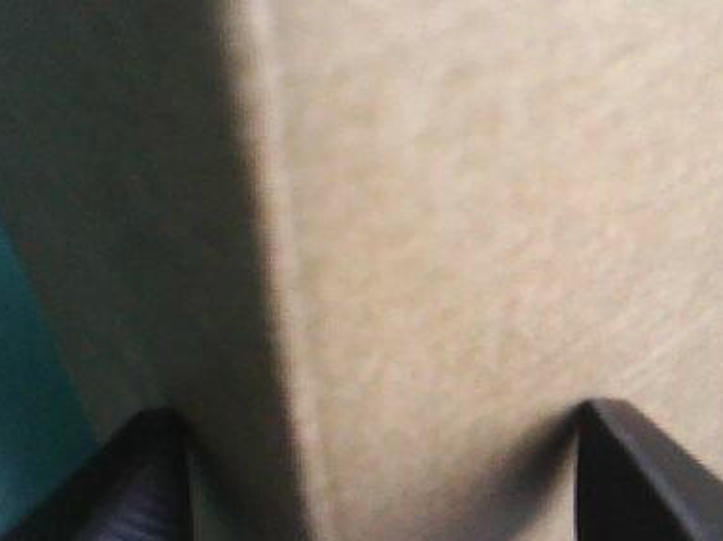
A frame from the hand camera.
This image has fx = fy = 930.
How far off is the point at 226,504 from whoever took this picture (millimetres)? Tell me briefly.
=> Close to 123 mm.
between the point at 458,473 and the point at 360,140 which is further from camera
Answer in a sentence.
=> The point at 458,473 is further away.
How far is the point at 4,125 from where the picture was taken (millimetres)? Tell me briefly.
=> 123 mm.
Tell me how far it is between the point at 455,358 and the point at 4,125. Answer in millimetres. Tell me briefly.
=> About 69 mm.
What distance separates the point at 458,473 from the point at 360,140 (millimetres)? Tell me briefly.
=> Straight line: 51 mm.
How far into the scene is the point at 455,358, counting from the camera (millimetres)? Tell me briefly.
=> Roughly 95 mm from the viewpoint.
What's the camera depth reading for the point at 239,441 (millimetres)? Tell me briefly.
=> 102 mm or so.
